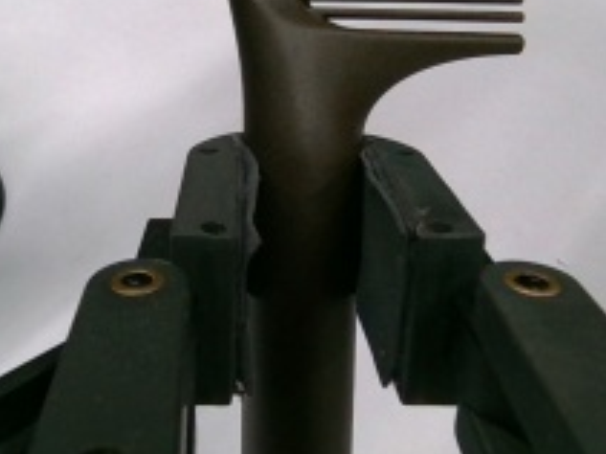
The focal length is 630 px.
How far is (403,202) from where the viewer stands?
83mm

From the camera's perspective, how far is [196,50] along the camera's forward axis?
0.318 meters

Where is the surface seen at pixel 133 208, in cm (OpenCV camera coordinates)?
(-7.0, -0.8, 25.2)

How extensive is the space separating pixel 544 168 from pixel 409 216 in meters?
0.222

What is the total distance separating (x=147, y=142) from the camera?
275 mm

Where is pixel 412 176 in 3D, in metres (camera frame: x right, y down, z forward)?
(0.015, -0.007, 0.089)

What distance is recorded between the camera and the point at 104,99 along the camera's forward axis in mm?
291

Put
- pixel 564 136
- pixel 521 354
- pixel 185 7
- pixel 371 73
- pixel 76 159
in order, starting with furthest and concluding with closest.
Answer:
pixel 185 7 → pixel 564 136 → pixel 76 159 → pixel 371 73 → pixel 521 354

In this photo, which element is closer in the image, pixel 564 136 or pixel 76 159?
pixel 76 159

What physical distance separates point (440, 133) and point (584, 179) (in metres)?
0.064

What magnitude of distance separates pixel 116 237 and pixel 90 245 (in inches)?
0.41

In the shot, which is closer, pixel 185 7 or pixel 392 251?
pixel 392 251

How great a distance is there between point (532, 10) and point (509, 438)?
339mm

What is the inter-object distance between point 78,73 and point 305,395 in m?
0.261

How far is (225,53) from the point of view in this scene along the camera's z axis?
1.043 feet

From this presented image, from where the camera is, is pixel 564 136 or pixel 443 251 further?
pixel 564 136

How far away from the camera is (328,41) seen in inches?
3.30

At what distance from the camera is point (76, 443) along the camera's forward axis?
0.051m

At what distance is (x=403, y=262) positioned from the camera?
0.256 ft

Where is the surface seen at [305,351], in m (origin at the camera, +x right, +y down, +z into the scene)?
(0.000, 0.018, 0.091)

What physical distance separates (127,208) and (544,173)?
179 millimetres

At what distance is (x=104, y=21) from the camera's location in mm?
331

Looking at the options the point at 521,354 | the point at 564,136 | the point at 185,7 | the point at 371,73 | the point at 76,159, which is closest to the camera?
the point at 521,354
